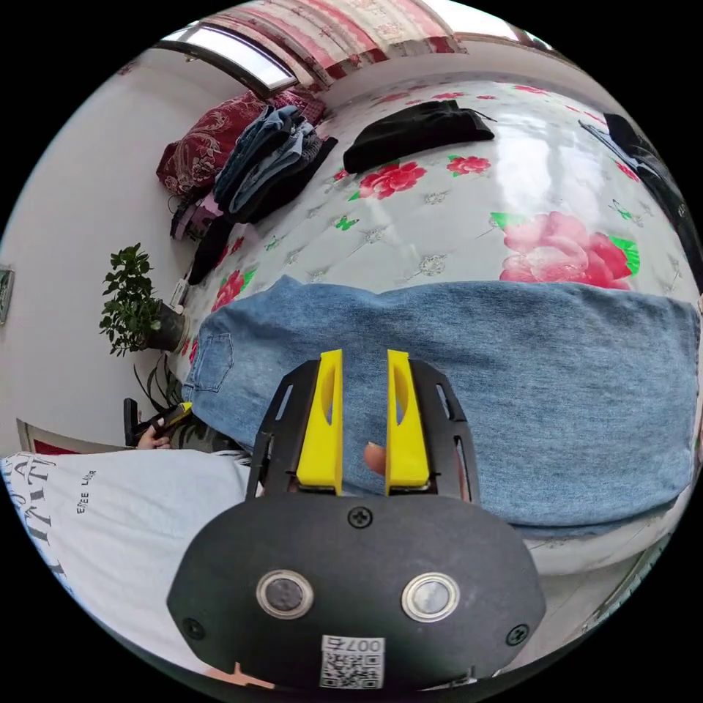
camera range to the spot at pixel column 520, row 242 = 176 millimetres
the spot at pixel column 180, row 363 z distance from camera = 681 millimetres
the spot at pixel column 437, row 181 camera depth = 259 millimetres
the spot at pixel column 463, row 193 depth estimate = 229 millimetres
